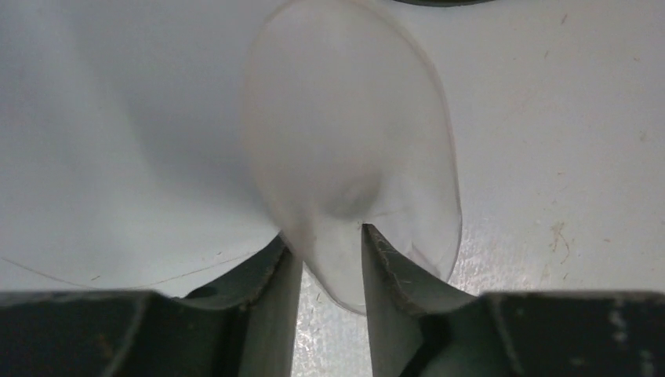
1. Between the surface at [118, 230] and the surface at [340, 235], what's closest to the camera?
Of the surface at [118, 230] and the surface at [340, 235], the shallower in depth is the surface at [118, 230].
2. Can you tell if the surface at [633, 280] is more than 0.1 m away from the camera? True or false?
True
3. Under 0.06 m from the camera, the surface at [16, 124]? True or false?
False
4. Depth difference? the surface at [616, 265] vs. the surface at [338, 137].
The depth gap between the surface at [338, 137] and the farther surface at [616, 265] is 0.114 m.
